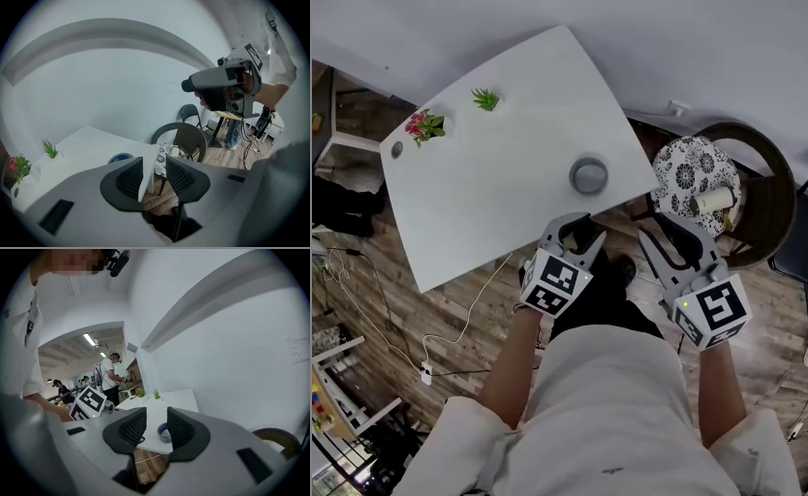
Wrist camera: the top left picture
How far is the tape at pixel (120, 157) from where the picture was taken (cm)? Roughly 21.3 cm.
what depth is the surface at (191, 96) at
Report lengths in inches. That's 38.2 in.
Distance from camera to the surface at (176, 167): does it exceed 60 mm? Yes
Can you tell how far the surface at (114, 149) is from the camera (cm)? Depth: 29.8 cm.
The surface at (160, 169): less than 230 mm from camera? No
